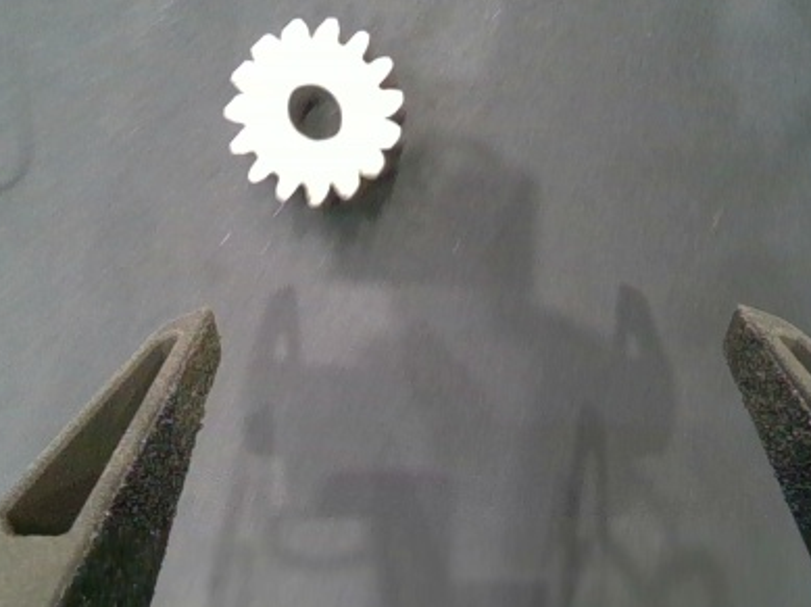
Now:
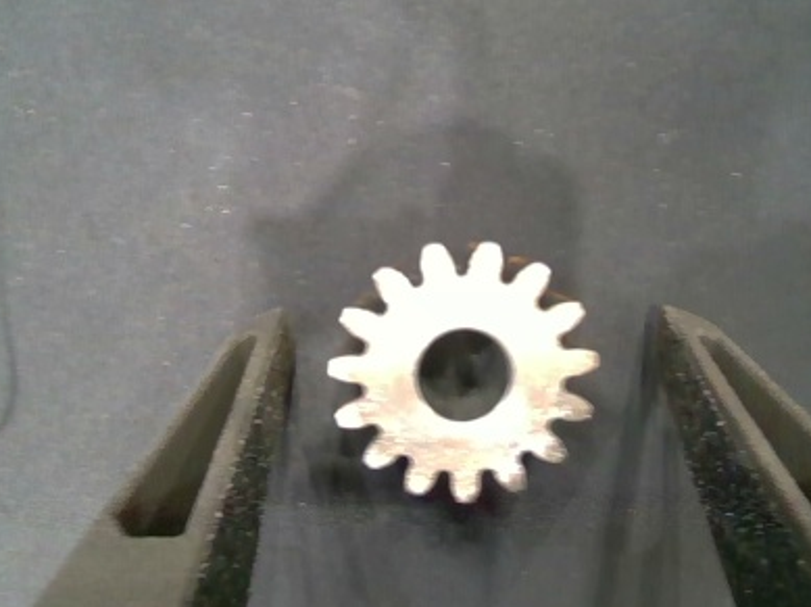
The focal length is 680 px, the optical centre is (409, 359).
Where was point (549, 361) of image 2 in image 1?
[378, 100]
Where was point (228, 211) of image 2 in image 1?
[178, 21]
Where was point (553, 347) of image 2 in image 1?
[381, 90]
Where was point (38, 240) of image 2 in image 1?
[46, 41]
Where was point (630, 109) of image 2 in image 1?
out of view
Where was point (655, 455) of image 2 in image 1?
[481, 205]
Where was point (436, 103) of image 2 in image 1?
out of view
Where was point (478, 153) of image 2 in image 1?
out of view
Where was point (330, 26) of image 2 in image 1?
out of view
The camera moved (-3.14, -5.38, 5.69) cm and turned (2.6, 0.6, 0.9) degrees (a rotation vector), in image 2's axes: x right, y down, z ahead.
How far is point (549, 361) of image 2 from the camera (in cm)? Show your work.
In image 1: (378, 100)
Lens distortion: small
Without the rotation = (378, 100) rotated by (-2.6, -0.6, -0.9) degrees = (368, 135)
Parallax in y = 135 - 361 = -226 px
Pixels from centre = 135 - 359 = -224 px
Depth = (focal length · move down - pixels from centre · move ahead) / parallax = (680 · (-5.38) - (-224) · 5.69) / (-226) = (-3658.4 - (-1274.56)) / (-226) = -2383.84 / (-226) = 10.5 cm
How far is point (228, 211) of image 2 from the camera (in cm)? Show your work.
In image 1: (178, 21)
Lens distortion: small
Without the rotation = (178, 21) rotated by (-2.6, -0.6, -0.9) degrees = (170, 61)
Parallax in y = 61 - 211 = -150 px
Pixels from centre = 61 - 359 = -298 px
Depth = (focal length · move down - pixels from centre · move ahead) / parallax = (680 · (-5.38) - (-298) · 5.69) / (-150) = (-3658.4 - (-1695.62)) / (-150) = -1962.78 / (-150) = 13.1 cm
